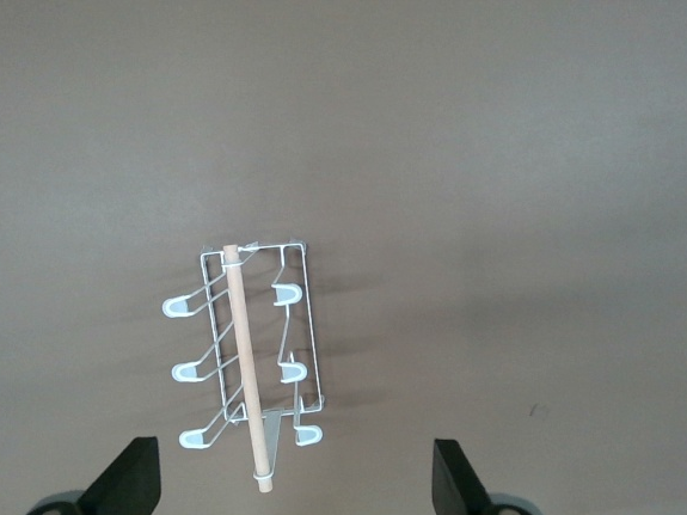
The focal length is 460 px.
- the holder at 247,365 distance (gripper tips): 0.285 metres.
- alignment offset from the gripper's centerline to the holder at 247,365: 0.064 metres to the left, then 0.032 metres down.
